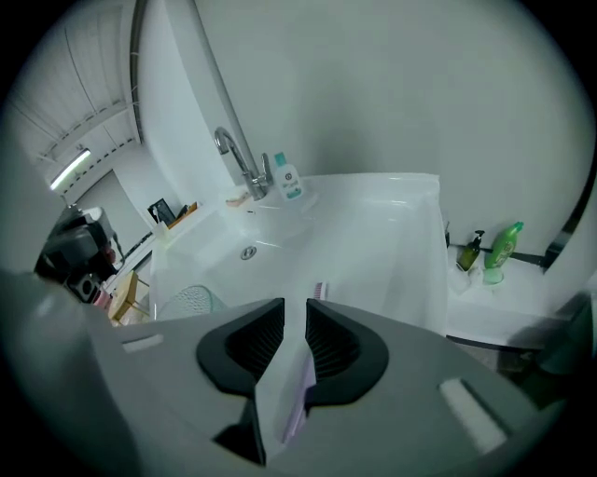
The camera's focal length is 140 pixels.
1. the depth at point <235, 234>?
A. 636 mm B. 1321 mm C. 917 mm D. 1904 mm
A.
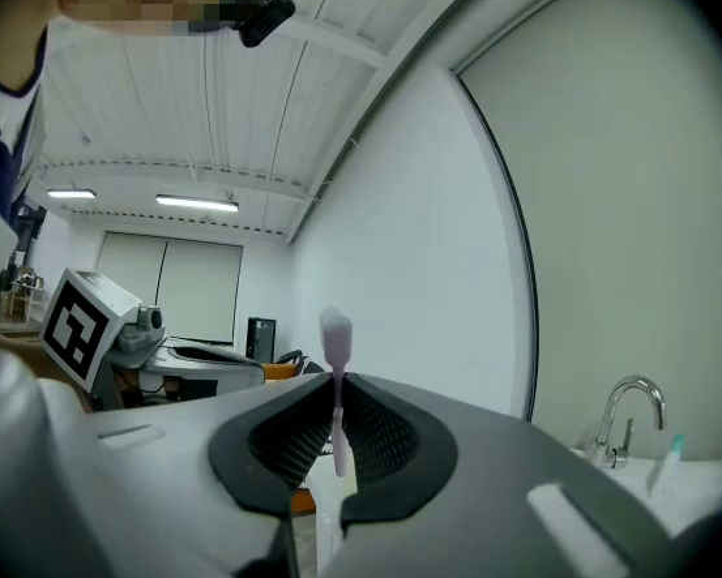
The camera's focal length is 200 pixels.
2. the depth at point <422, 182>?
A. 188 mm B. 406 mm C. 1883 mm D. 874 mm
D.
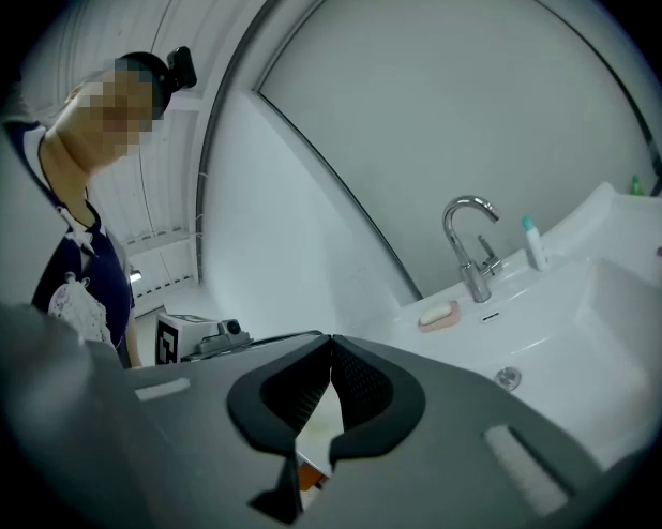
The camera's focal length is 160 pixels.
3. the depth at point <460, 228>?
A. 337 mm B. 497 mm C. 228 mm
B.
